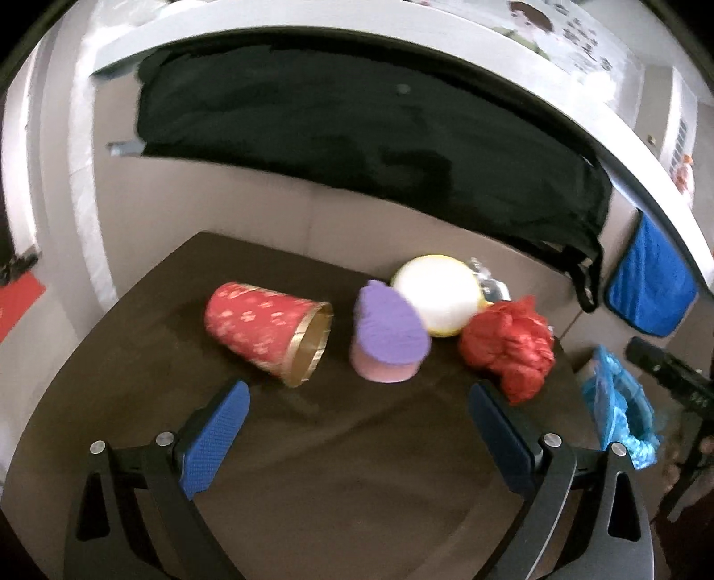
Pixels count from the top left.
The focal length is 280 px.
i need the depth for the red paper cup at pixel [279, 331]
17.2 centimetres
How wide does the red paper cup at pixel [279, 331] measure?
5.5 centimetres
